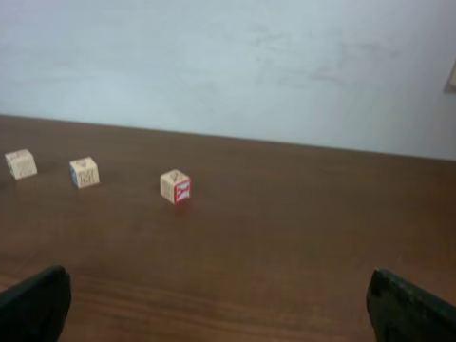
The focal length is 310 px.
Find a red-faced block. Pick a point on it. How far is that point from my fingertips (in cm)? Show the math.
Where the fingertips would meet: pixel (217, 283), depth ≈ 9.5 cm
Red-faced block: pixel (175, 186), depth ≈ 40.8 cm
Forward = object depth - fingertip depth = 40.8 - 9.5 = 31.3 cm
Right of the fingertips ≈ -5.6 cm
Down from the fingertips ≈ -1.3 cm
Total distance = √(forward² + right² + down²) = √(31.3² + (-5.6)² + (-1.3)²) = 31.8 cm
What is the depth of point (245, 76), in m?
0.577
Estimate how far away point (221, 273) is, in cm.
32.1
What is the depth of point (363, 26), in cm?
51.2
